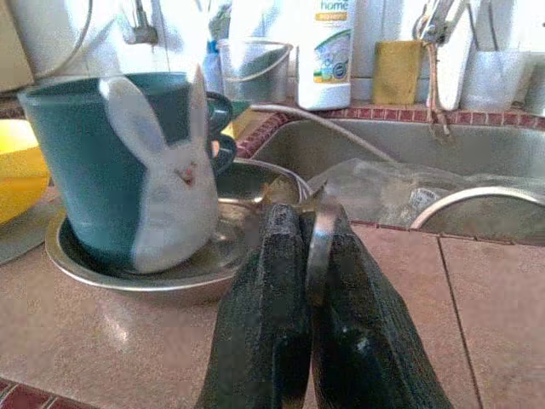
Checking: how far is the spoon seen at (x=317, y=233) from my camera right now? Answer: 2.8 in
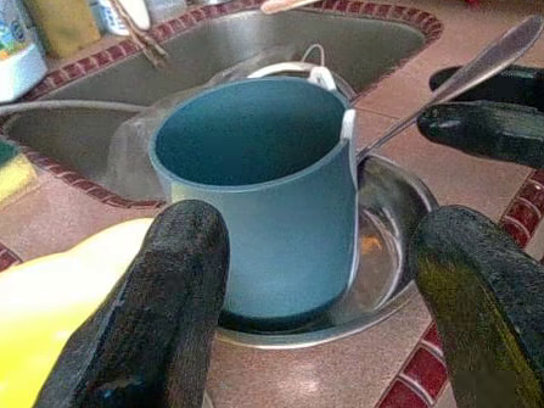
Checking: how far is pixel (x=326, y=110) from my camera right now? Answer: 8.3 in
